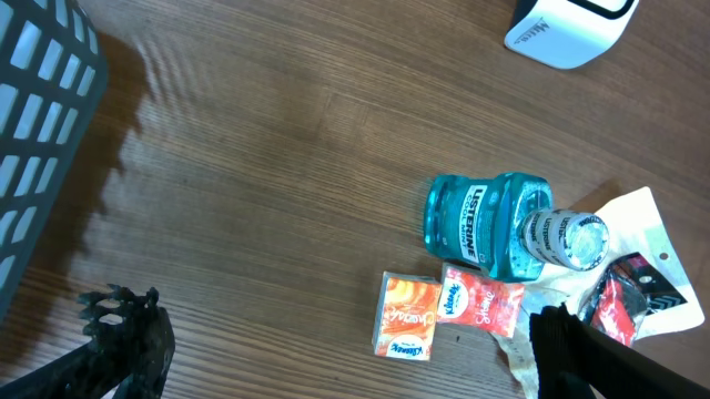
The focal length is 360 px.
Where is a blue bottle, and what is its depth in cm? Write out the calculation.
Pixel: (494, 226)
Endpoints: (516, 173), (516, 280)
Apparent size = 280 - 173 = 107 px
Physical size: about 6.9 cm
Distance = focal length * physical size / apparent size = 360 * 6.9 / 107 = 23.2 cm
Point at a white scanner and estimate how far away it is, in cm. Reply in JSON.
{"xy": [566, 31], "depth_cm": 31.8}
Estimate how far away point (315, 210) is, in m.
0.331
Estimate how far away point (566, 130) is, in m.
0.381
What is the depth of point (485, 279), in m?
0.328
